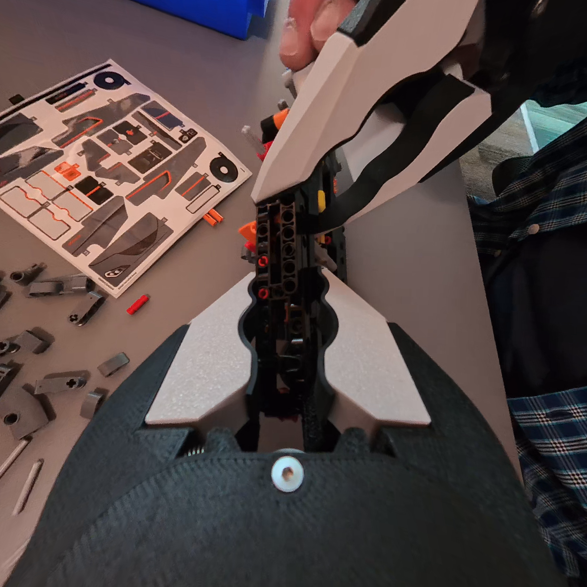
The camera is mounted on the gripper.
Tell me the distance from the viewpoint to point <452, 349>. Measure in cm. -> 22.4 centimeters
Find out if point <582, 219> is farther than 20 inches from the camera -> no
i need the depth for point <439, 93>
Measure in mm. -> 114 millimeters
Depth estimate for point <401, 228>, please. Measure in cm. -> 25.2 centimeters
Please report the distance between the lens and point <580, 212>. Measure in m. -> 0.233 meters
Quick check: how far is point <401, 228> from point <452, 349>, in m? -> 0.120 meters
